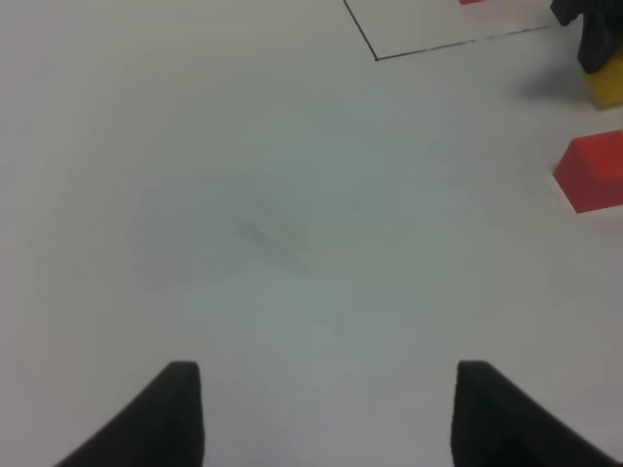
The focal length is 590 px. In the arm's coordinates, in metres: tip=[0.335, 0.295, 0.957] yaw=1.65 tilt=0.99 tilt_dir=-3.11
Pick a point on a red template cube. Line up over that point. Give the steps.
Red template cube: pixel (589, 170)
Where the gripper would land: below the image
Offset right in the image ≈ 0.202 m
Offset up in the image ≈ 0.222 m
Image right, in the arm's axes = (cos(yaw), sin(yaw)) = (cos(1.65), sin(1.65)) = (-0.079, 0.997)
Image up, in the arm's axes = (-sin(yaw), cos(yaw)) = (-0.997, -0.079)
Move = offset right × image right + offset up × image up = 0.202 × (-0.079, 0.997) + 0.222 × (-0.997, -0.079) = (-0.237, 0.184) m
Target = tip + move = (0.335, 0.295) + (-0.237, 0.184) = (0.098, 0.479) m
Distance to move = √((-0.237)² + 0.184²) = 0.300 m
Lined up before the move (within 0.02 m)? 0.300 ≥ 0.02, so no
